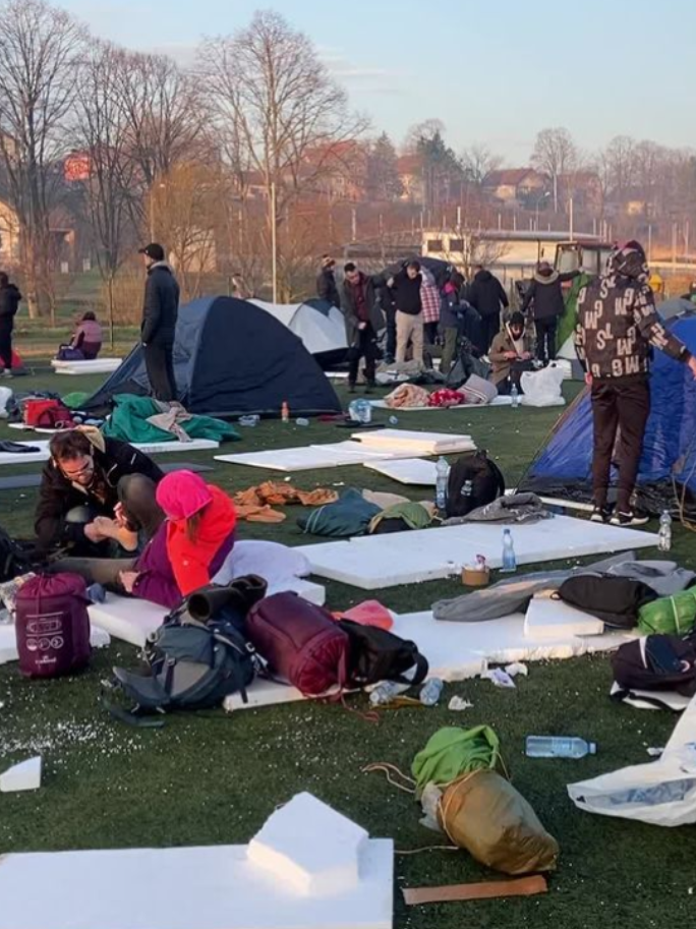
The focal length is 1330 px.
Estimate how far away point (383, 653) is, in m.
5.047
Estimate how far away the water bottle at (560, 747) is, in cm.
451.2
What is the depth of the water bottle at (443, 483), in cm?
878.9
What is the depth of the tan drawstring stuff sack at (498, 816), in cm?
359.0
